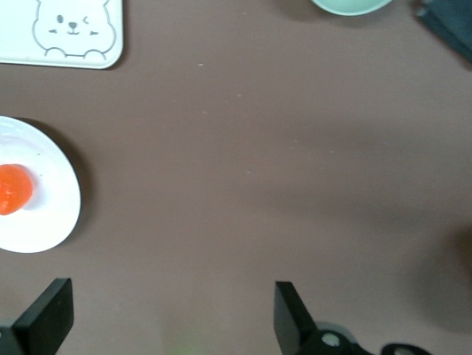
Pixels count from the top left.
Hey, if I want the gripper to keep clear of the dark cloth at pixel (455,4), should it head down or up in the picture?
Down
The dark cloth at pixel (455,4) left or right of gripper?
Right
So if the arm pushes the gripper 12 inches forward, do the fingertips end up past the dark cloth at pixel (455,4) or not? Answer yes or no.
Yes
